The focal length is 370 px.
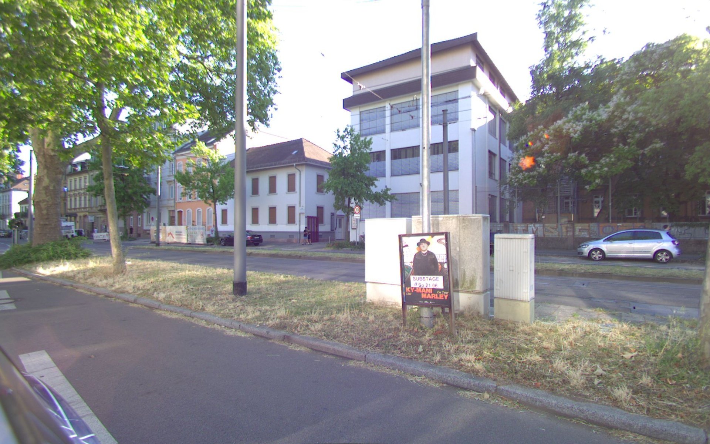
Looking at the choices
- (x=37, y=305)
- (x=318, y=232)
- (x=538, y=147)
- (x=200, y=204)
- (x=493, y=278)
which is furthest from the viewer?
(x=200, y=204)

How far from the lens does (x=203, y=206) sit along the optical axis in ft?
154

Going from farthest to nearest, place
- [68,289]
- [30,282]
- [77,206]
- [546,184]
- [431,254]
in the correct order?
[77,206] → [546,184] → [30,282] → [68,289] → [431,254]

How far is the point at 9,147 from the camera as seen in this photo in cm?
2001

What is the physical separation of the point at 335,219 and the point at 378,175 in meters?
10.2

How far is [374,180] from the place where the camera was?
90.3 feet

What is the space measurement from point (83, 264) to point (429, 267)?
1337 centimetres

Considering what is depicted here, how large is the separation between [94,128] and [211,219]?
3838cm

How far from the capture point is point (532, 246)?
4.84 meters

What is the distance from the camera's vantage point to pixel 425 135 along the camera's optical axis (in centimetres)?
463

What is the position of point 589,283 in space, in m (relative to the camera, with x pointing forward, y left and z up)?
(10.52, -6.84, -1.73)

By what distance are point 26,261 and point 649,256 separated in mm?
26719

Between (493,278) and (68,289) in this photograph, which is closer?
(493,278)

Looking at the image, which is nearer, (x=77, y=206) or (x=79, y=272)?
(x=79, y=272)

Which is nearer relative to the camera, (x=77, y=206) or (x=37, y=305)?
(x=37, y=305)

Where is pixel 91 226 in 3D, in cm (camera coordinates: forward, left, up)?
(6822, 4769, -99)

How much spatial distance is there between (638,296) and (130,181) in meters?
52.2

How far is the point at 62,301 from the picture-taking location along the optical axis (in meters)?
7.58

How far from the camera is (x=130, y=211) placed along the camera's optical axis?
49766 mm

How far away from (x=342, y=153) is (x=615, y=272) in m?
18.4

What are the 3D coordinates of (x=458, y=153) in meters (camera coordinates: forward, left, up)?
(27.87, -8.26, 4.92)

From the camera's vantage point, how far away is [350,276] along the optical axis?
40.8ft

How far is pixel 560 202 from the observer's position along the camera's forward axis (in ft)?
133
